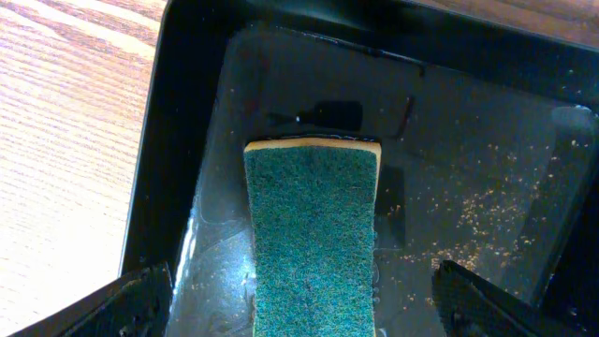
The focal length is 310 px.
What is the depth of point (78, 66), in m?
0.146
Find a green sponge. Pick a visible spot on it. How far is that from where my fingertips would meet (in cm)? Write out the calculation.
Where the fingertips would meet: at (298, 277), depth: about 9.5 cm
Green sponge: at (314, 235), depth: about 11.5 cm
Ahead = object depth - fingertip depth = 11.5 - 9.5 = 2.0 cm
Right of the fingertips: about 0.6 cm
Down from the fingertips: about -0.9 cm
Straight-line distance = sqrt(ahead^2 + right^2 + down^2) = sqrt(2.0^2 + 0.6^2 + (-0.9)^2) = 2.3 cm
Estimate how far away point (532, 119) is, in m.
0.133
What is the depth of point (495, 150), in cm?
13.6
